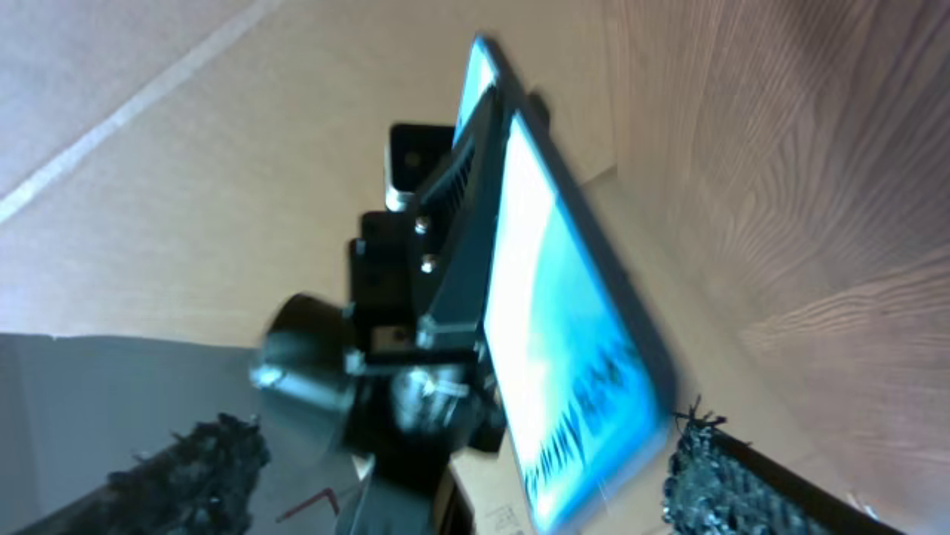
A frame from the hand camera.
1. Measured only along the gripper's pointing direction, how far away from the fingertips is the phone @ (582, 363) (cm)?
0.5
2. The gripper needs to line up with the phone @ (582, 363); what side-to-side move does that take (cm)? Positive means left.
-2.2
